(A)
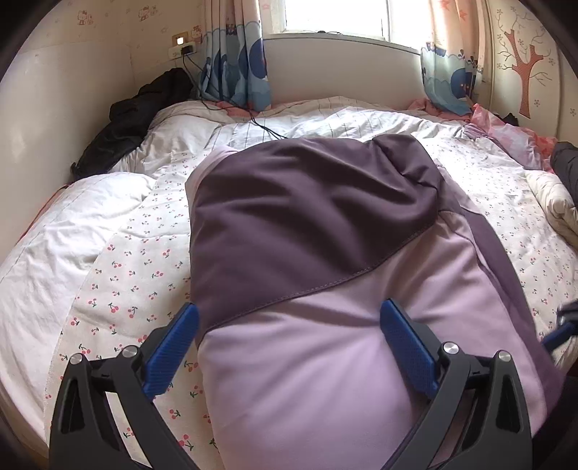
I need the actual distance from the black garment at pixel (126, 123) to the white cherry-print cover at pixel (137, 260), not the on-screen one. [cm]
56 cm
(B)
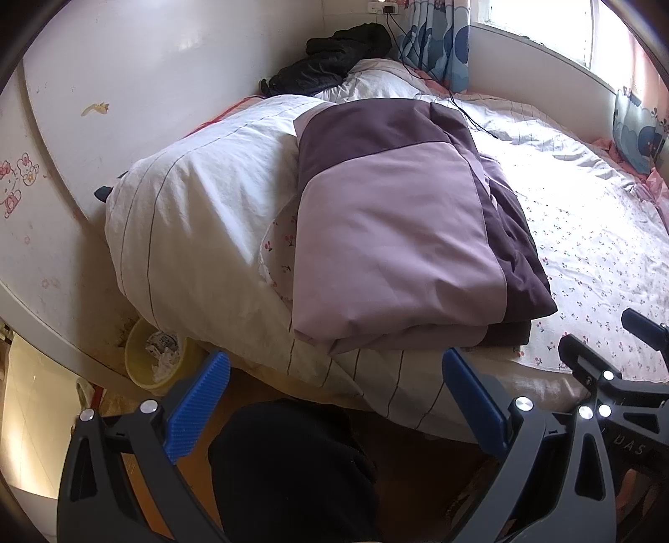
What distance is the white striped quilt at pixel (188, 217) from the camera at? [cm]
30 cm
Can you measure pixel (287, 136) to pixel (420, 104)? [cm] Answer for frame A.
85 cm
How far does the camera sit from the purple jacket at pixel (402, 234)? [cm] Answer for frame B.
21 cm
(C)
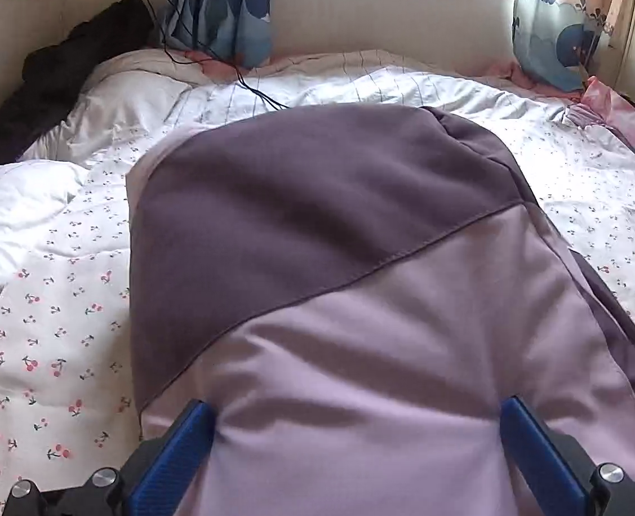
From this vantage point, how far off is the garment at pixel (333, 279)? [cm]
13 cm
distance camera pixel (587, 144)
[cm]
71 cm
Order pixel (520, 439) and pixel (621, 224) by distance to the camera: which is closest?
Pixel (520, 439)
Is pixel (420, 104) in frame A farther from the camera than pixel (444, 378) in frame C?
Yes
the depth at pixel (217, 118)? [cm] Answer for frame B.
56 cm
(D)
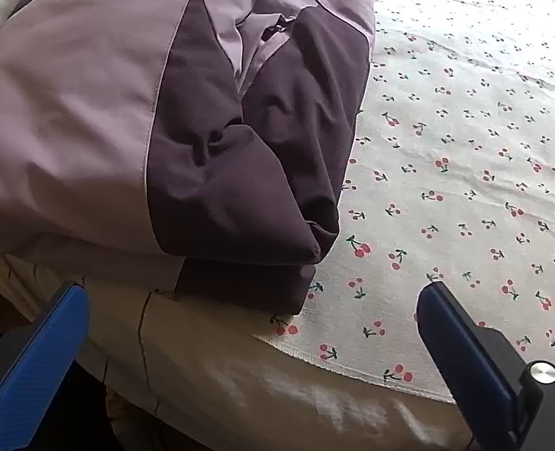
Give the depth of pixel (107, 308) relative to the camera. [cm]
28 cm
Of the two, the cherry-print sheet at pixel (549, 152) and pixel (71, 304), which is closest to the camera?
Pixel (71, 304)
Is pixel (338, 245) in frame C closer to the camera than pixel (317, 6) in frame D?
Yes
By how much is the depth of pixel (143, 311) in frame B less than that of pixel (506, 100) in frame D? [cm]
7 cm
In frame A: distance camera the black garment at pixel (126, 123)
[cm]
52 cm
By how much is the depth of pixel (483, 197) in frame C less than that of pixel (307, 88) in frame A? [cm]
74 cm
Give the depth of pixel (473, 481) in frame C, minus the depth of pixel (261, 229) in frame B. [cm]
-23 cm
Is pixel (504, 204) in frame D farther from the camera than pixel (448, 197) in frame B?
Yes
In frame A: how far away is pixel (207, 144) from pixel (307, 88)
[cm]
59 cm
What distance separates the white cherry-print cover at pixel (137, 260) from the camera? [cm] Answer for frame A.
29 cm
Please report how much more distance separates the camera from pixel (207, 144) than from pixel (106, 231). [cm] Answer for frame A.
35 cm
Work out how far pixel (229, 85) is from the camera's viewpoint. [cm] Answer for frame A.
78 cm
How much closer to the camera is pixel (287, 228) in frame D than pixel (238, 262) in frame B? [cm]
9 cm
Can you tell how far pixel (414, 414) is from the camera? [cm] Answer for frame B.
33 cm
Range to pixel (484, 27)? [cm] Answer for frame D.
50 cm
